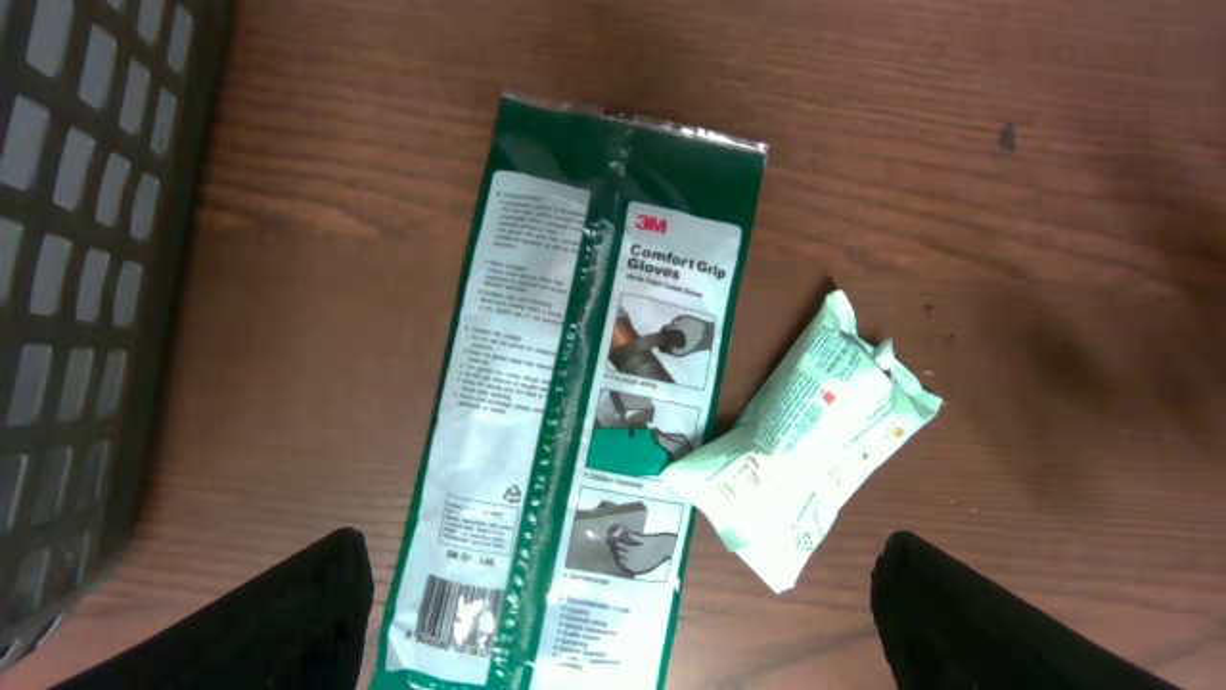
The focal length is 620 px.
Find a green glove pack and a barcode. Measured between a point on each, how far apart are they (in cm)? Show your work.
Green glove pack: at (533, 600), depth ≈ 28.2 cm
Barcode: at (456, 612), depth ≈ 27.8 cm
Offset in the image plane ≈ 3.4 cm
Depth offset = 28.2 - 27.8 = 0.4 cm
Total distance = √(offset in the image plane² + depth offset²) = √(3.4² + 0.4²) = 3.4 cm
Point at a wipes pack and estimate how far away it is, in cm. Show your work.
Location: (840, 405)
Opposite edges: (721, 536), (891, 353)
Size in the image = √((891 - 721)² + (536 - 353)²) = 250 px
Actual size ≈ 12.1 cm
Depth = focal length · actual size / size in the image = 620 · 12.1 / 250 = 30.0 cm
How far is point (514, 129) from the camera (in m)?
0.309
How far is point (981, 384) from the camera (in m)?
0.329
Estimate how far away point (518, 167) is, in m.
0.305
